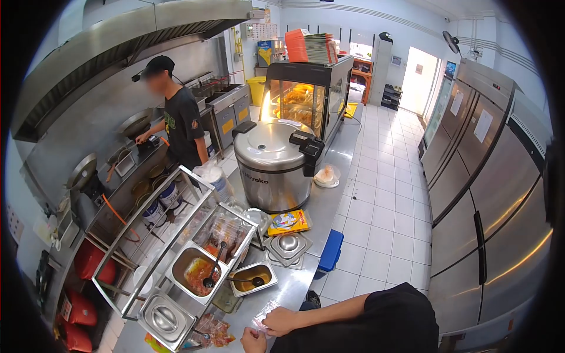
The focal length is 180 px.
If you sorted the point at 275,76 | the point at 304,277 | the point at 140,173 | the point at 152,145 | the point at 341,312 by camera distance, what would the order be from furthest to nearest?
the point at 140,173 → the point at 152,145 → the point at 275,76 → the point at 304,277 → the point at 341,312

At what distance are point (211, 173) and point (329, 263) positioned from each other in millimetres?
913

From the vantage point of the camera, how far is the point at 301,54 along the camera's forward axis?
79.2cm

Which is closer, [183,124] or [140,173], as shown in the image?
[183,124]

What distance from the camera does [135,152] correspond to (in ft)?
4.92

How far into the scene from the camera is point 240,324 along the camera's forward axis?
0.55 meters

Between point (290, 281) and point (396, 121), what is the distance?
448.7cm

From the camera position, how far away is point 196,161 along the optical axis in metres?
1.15

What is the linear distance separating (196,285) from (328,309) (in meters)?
0.45

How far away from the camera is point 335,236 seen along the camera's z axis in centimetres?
117.8

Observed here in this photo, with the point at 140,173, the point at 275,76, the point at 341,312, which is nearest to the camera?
the point at 341,312

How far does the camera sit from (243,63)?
9.513 feet

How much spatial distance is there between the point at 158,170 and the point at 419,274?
3.38 meters

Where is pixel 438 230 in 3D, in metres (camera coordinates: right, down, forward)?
(1.742, 0.545, 1.375)

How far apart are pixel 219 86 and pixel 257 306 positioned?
2.61 m

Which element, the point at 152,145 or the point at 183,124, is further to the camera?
the point at 152,145

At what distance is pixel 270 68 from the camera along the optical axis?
0.87 m

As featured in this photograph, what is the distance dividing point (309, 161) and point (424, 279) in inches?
74.41

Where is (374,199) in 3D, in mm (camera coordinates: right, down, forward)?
(1150, 235, 2024)

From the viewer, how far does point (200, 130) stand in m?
1.04

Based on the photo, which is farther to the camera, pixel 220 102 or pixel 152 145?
pixel 220 102

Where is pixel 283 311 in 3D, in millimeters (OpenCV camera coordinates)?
(6, 393, 437)

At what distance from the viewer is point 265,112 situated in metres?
1.08
